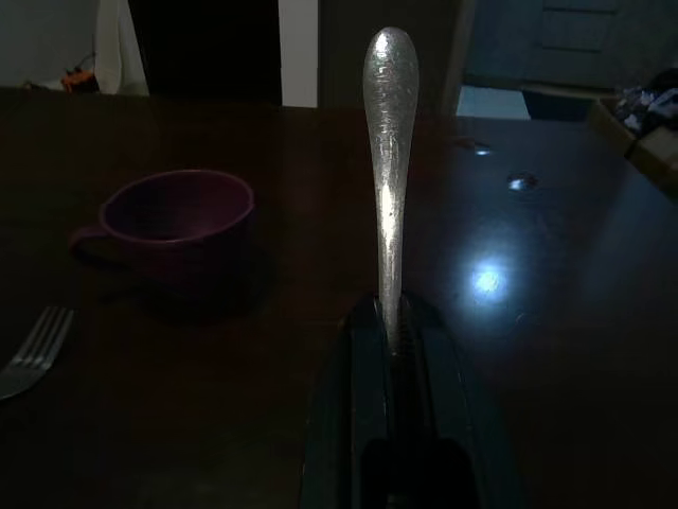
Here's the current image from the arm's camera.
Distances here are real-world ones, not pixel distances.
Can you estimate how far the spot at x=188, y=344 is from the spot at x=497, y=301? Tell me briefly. ~22.5 cm
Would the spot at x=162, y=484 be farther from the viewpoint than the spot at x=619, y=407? No
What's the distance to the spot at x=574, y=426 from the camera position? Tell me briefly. Depth: 25.3 cm.
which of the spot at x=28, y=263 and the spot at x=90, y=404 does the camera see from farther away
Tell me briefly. The spot at x=28, y=263, I'd say.
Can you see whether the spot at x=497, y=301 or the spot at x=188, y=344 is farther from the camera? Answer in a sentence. The spot at x=497, y=301 lies farther out.
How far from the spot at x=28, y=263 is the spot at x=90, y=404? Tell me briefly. Just about 15.3 cm.
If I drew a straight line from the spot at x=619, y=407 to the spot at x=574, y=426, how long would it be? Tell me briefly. Best guess: 3.4 cm.
